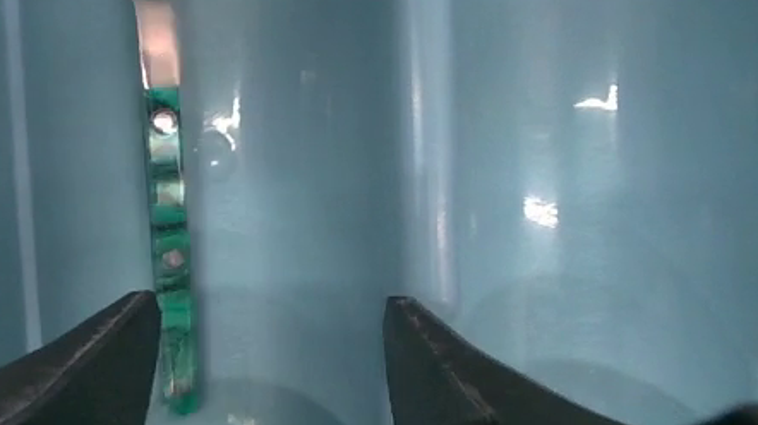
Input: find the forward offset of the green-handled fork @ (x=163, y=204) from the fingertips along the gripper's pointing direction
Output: 65 millimeters
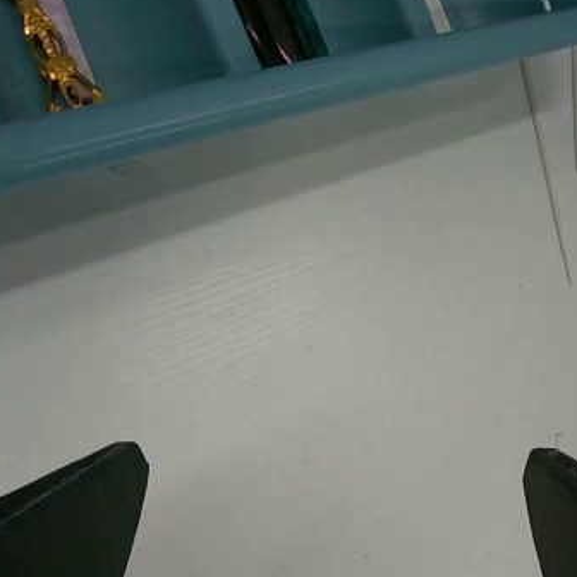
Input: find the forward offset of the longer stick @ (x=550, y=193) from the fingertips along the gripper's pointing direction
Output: 343 millimeters
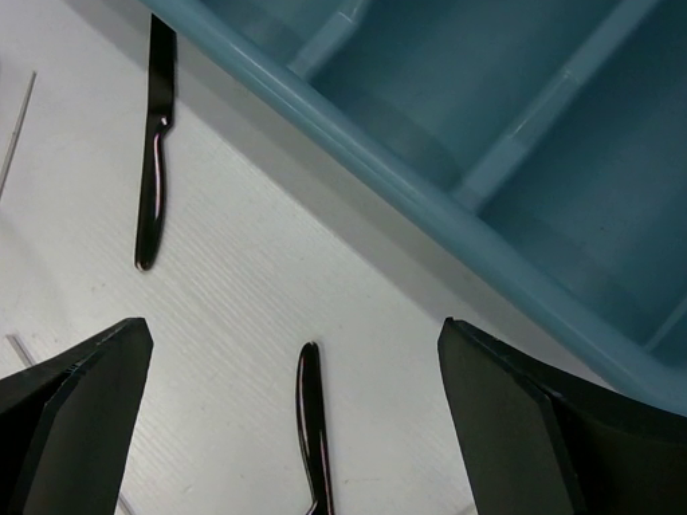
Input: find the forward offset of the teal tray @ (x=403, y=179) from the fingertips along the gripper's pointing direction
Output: 105 millimeters
